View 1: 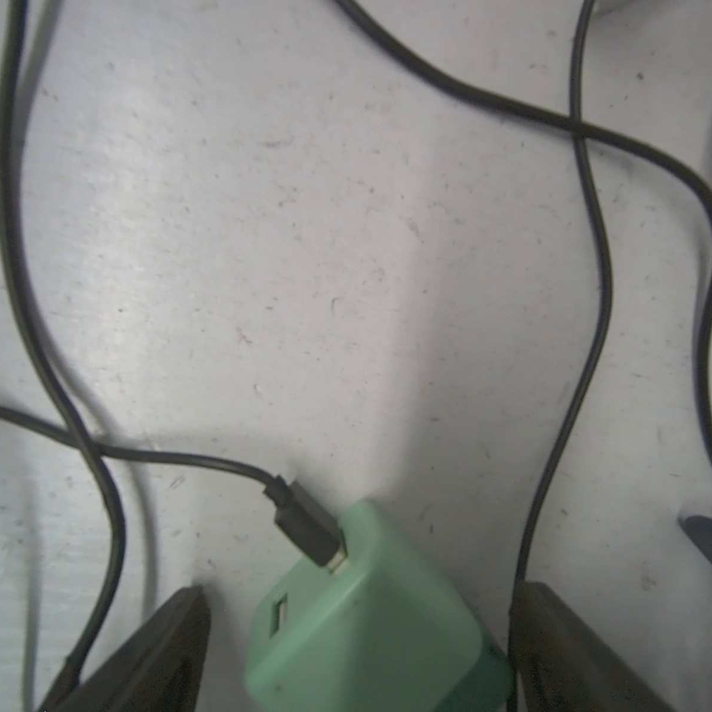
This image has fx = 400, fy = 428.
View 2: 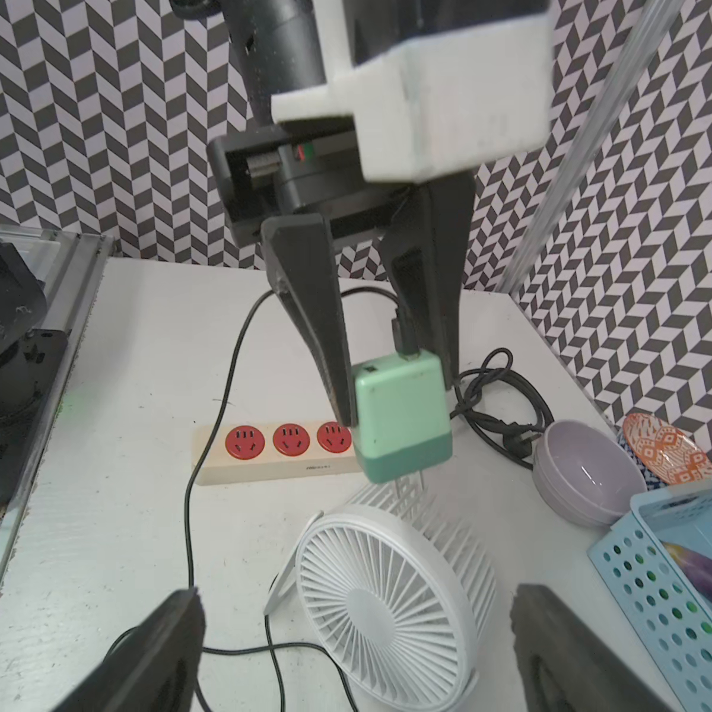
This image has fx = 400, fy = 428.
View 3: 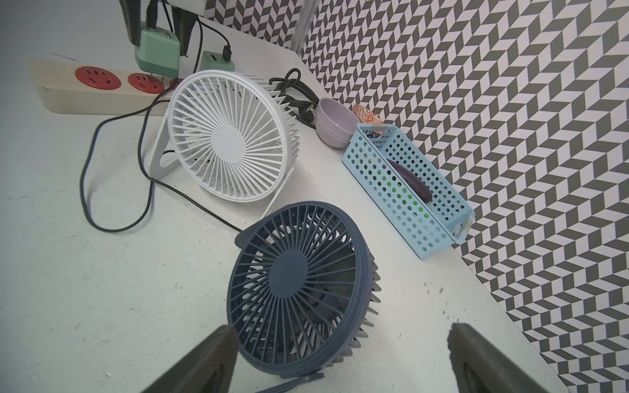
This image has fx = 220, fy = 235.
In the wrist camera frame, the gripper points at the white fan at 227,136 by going up.
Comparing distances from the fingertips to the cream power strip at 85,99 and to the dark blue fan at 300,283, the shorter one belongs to the dark blue fan.
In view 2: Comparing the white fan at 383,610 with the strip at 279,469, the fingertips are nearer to the white fan.
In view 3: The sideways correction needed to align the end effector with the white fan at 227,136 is 0.110 m to the left.
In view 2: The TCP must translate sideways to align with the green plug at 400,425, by 0.024 m to the right.
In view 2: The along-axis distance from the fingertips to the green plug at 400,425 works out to 0.071 m.
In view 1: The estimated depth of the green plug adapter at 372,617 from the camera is 0.076 m.
